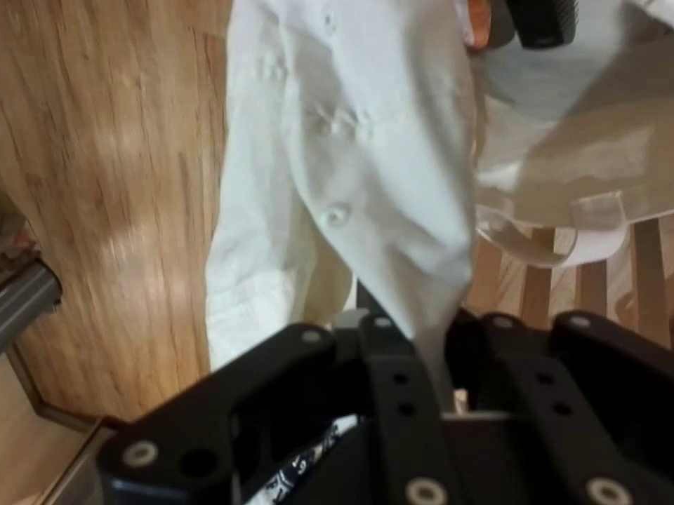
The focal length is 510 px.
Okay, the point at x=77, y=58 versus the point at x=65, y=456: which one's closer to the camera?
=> point at x=77, y=58
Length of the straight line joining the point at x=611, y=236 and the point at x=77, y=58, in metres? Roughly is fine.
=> 1.4
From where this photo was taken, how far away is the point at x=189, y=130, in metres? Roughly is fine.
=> 1.4
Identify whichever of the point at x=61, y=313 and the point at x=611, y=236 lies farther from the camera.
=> point at x=61, y=313
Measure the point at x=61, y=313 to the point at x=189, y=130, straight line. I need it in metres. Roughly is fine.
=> 1.3
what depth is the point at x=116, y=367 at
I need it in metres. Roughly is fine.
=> 2.4
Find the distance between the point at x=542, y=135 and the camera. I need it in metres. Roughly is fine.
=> 0.4
